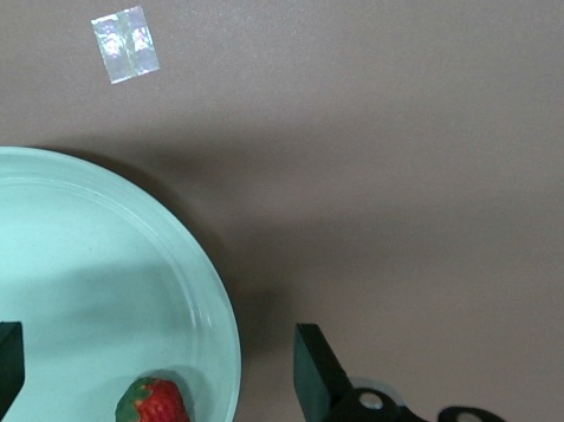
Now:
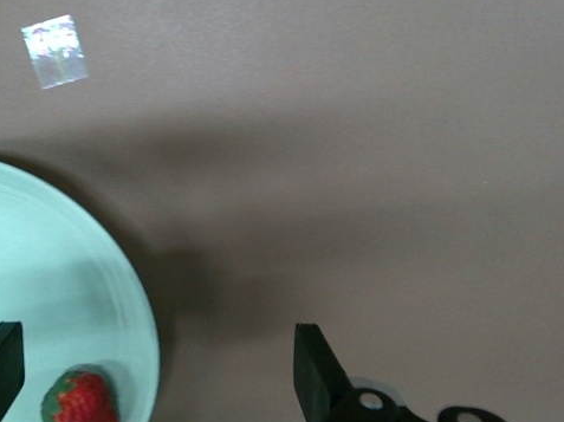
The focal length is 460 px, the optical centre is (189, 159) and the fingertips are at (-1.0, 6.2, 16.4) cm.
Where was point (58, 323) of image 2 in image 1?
[127, 326]
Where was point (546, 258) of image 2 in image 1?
out of view
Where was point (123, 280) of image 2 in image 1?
[198, 282]
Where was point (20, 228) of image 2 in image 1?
[90, 228]
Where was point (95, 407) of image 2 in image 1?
[174, 415]
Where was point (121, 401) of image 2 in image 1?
[196, 409]
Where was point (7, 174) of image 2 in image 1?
[79, 171]
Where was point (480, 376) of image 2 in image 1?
out of view
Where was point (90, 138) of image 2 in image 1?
[161, 133]
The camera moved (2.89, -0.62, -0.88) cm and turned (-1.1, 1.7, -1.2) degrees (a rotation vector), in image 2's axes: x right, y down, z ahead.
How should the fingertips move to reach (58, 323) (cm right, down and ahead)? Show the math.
Same point in image 1: (127, 326)
Lens distortion: small
Corrected for the turn = (127, 326) rotated by (1.1, -1.7, 1.2) degrees = (110, 315)
Disparity in x = 110 - 58 = 52 px
Pixels from centre = 110 - 189 = -79 px
Depth = (focal length × move right - pixels from centre × move ahead) / disparity = (460 × 2.89 - (-79) × (-0.88)) / 52 = (1329.4 - 69.52) / 52 = 1259.88 / 52 = 24.2 cm
Right of the camera = (x - centre x) × depth / focal length = (58 - 189) × 24.2 / 460 = -6.9 cm
Down from the camera = (y - centre y) × depth / focal length = (323 - 159) × 24.2 / 460 = 8.6 cm
Offset = (right, down, depth) - fingertips = (-6.9, 8.6, 24.2) - (-1.0, 6.2, 16.4) = (-5.9, 2.4, 7.8) cm
Would the fingertips close on that exact spot? no
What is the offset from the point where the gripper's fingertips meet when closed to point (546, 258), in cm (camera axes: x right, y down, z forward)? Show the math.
Same point in image 1: out of view, so can't triangulate
Depth ≈ 23.8 cm
Right of the camera ≈ 18.7 cm
Down from the camera ≈ 5.2 cm
Offset = (right, down, depth) - fingertips = (18.7, 5.2, 23.8) - (-1.0, 6.2, 16.4) = (19.7, -1.0, 7.4) cm
Would the fingertips close on that exact spot? no
